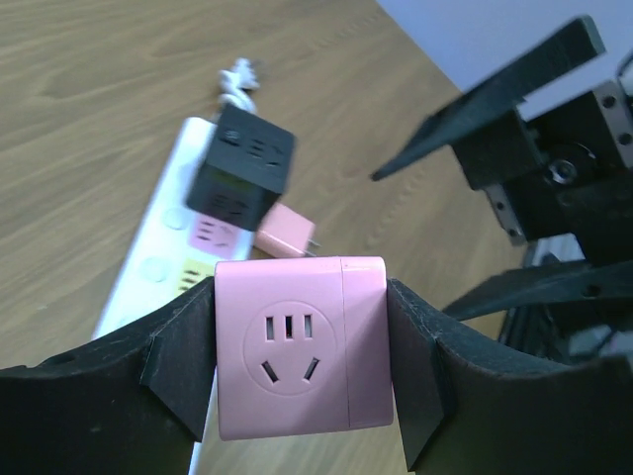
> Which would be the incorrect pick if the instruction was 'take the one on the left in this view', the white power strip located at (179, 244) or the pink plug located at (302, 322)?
The pink plug
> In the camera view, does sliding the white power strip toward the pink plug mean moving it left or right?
Right
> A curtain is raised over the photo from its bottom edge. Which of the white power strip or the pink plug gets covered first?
The pink plug
